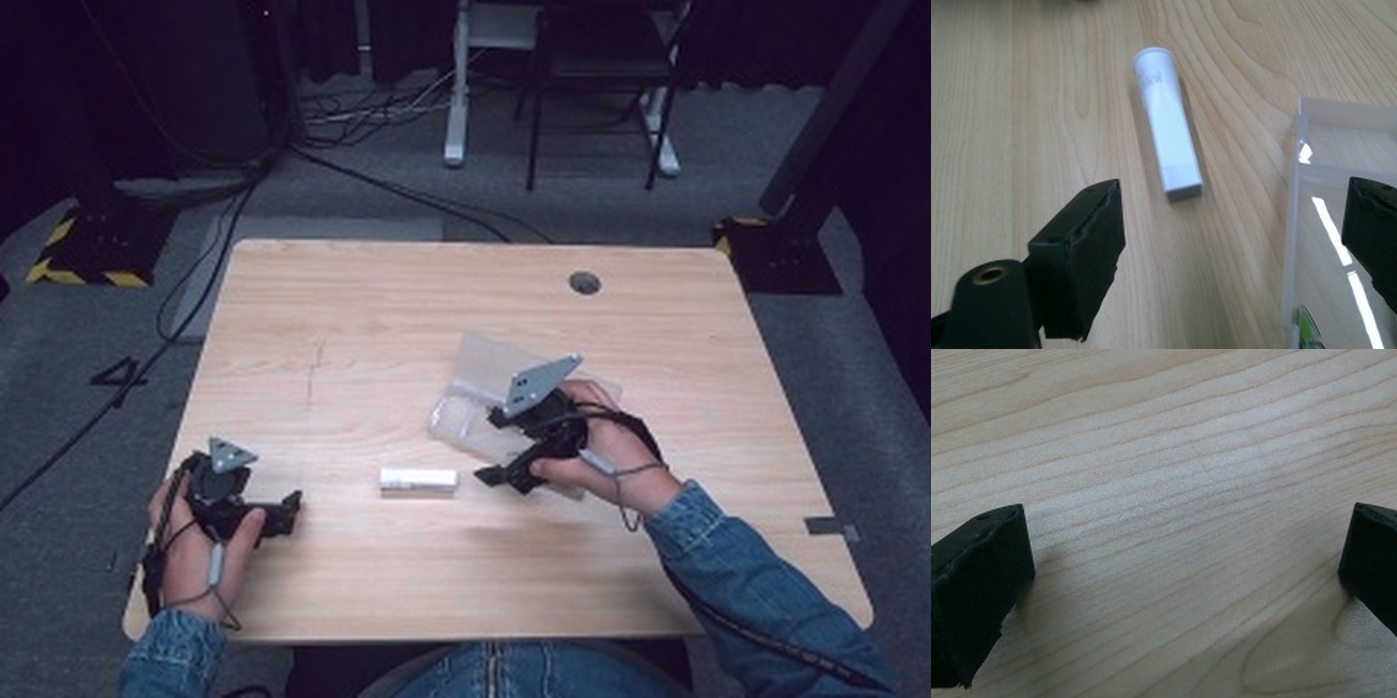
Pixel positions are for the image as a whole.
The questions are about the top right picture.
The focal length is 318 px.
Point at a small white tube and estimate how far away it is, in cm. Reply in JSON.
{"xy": [1167, 124], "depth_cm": 16.5}
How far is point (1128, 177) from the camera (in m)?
0.175
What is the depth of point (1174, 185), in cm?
15.1
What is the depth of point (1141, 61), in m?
0.180
